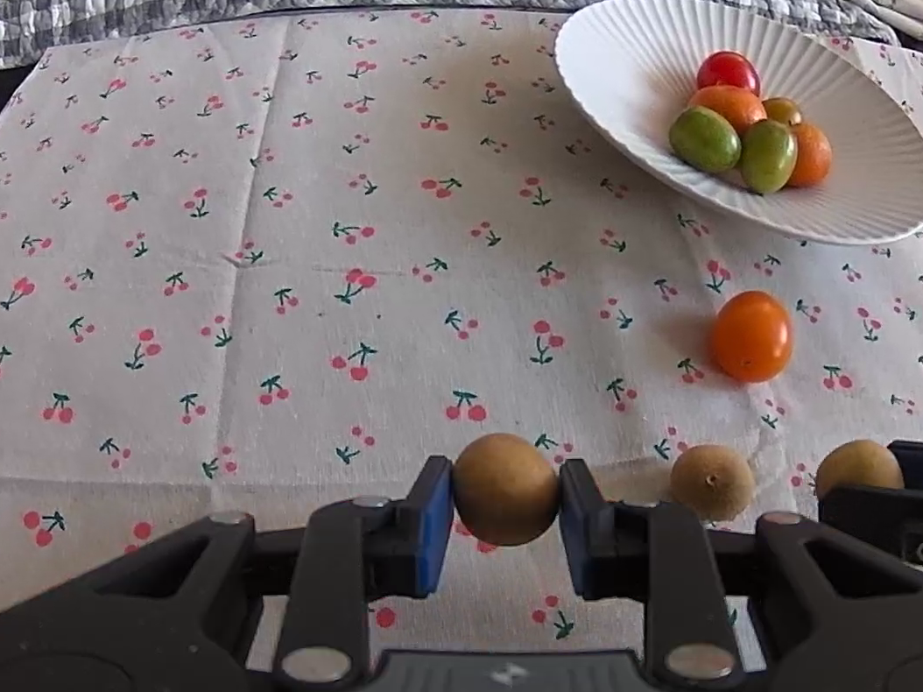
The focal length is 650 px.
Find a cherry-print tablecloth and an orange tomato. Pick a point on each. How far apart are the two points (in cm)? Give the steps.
Cherry-print tablecloth: pixel (254, 298), depth ≈ 24.2 cm
Orange tomato: pixel (752, 335), depth ≈ 23.1 cm
Difference across the image ≈ 19.1 cm
Depth difference = 24.2 - 23.1 = 1.1 cm
Straight-line distance = √(difference across the image² + depth difference²) = √(19.1² + 1.1²) = 19.1 cm
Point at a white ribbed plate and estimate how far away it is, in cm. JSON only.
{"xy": [856, 187], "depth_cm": 29.7}
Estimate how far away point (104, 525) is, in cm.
17.8
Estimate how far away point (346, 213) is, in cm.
27.6
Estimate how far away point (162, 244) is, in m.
0.25
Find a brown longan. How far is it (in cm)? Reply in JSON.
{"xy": [505, 487], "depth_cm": 13.7}
